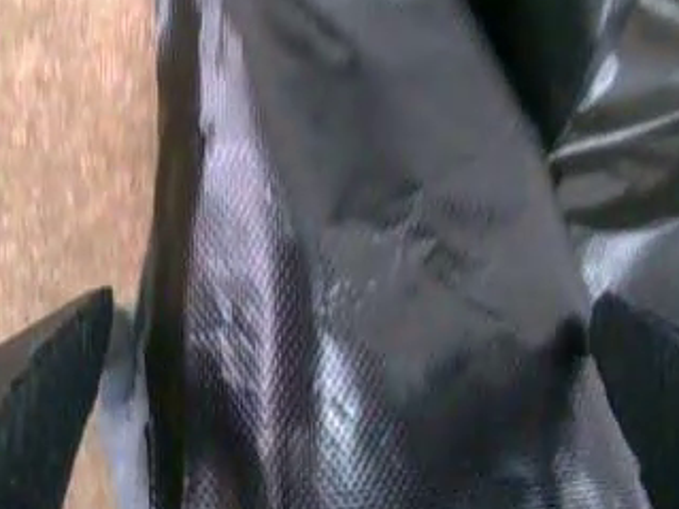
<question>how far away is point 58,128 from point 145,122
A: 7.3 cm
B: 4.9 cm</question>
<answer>B: 4.9 cm</answer>
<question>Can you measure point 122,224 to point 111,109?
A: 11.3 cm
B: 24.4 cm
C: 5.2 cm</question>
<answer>C: 5.2 cm</answer>
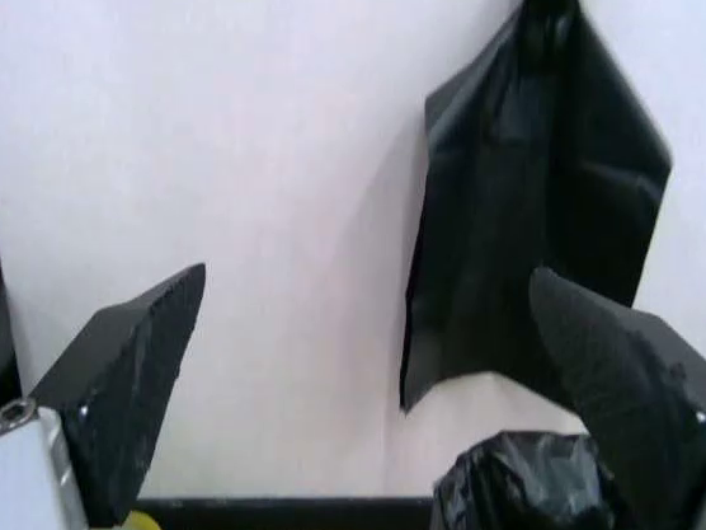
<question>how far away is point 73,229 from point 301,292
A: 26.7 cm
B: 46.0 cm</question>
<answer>A: 26.7 cm</answer>
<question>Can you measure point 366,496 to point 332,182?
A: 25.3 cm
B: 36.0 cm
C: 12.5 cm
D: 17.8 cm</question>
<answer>B: 36.0 cm</answer>
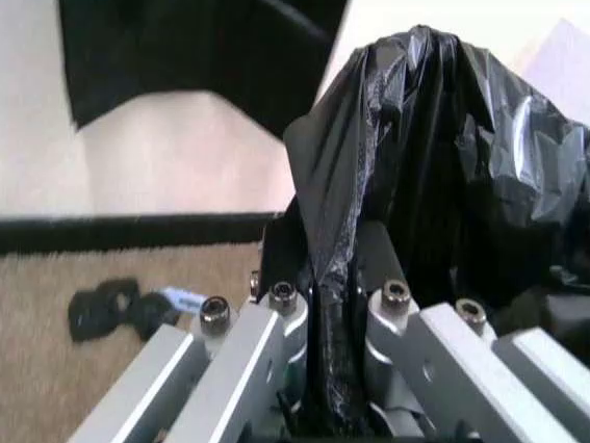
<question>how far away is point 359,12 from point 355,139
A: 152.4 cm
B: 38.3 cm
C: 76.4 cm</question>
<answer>B: 38.3 cm</answer>
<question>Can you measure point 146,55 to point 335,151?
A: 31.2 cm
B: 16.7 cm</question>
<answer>A: 31.2 cm</answer>
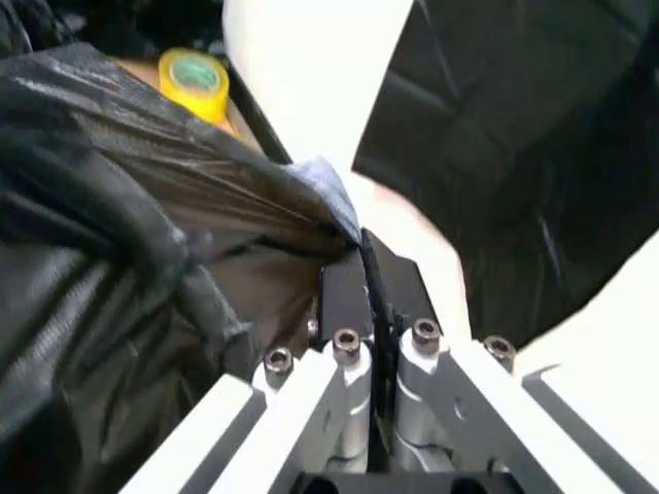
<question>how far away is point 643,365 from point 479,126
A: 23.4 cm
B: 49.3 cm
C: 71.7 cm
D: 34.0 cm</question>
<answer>A: 23.4 cm</answer>
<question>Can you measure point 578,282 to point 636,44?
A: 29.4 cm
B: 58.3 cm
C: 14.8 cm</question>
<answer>C: 14.8 cm</answer>
